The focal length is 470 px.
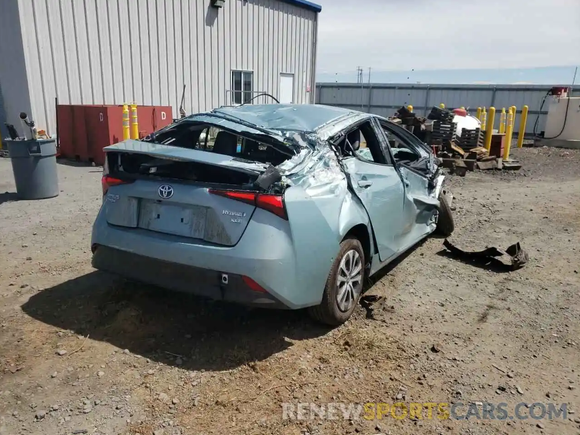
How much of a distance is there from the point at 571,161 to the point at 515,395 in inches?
528

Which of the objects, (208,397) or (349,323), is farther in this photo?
(349,323)

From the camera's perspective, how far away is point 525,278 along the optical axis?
476 centimetres

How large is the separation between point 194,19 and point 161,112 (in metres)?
4.26

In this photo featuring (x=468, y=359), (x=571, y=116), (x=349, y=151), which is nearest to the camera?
(x=468, y=359)

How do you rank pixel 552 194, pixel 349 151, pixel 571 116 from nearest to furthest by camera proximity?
pixel 349 151 → pixel 552 194 → pixel 571 116

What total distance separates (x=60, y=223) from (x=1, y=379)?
3.49 metres

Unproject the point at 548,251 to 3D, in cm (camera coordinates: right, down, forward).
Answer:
(312, 40, 561)

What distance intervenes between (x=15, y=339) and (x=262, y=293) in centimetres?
179

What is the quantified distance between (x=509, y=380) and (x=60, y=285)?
3.64 m

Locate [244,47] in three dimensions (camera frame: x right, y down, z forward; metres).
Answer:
(-1.60, -5.92, 16.22)

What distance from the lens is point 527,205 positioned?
8051 mm

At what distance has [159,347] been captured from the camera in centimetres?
322

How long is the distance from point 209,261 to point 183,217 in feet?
1.20

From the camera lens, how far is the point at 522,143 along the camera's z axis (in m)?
18.2

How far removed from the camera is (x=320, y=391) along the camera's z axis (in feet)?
9.32

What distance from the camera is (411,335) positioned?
356 centimetres

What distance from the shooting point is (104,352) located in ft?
10.2

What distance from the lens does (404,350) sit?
333cm

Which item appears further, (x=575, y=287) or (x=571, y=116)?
(x=571, y=116)

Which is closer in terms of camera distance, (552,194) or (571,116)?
(552,194)

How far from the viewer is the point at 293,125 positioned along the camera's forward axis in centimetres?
381

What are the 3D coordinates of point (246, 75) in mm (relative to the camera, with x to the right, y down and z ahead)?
(-1563, -5083, 16720)
